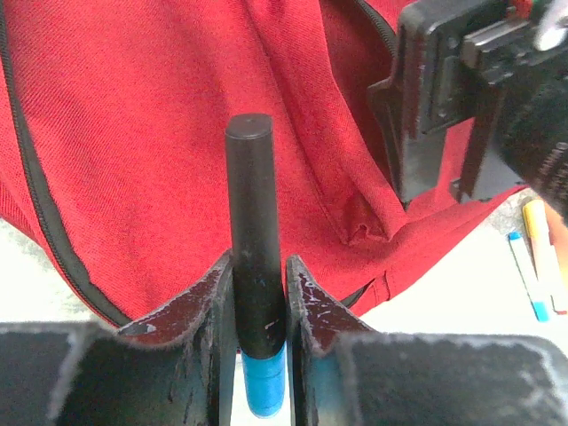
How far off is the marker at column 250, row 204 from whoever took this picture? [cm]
Roughly 9.7 cm.
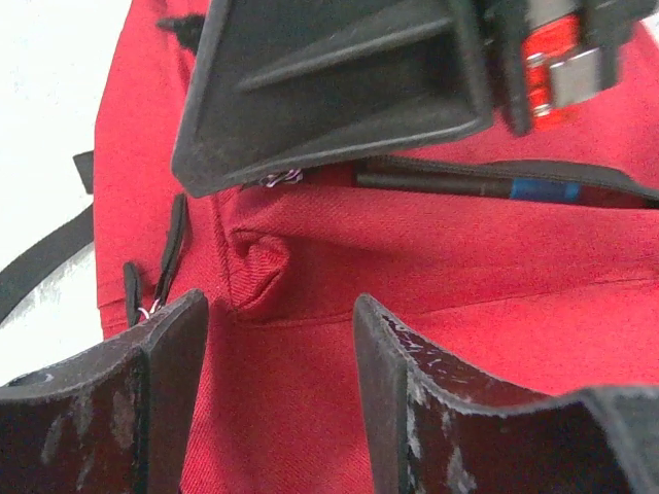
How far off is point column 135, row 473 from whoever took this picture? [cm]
Roughly 7.0 cm.
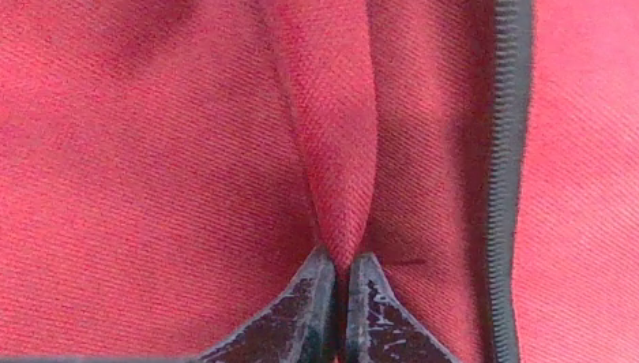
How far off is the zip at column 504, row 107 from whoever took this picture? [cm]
Roughly 14.4 cm.
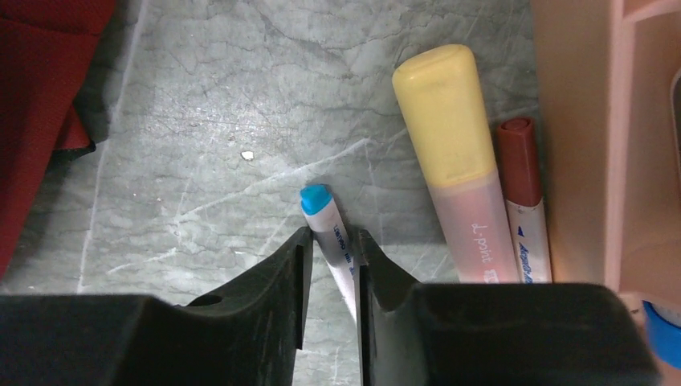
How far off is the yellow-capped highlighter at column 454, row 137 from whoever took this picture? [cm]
Roughly 10.5 cm.
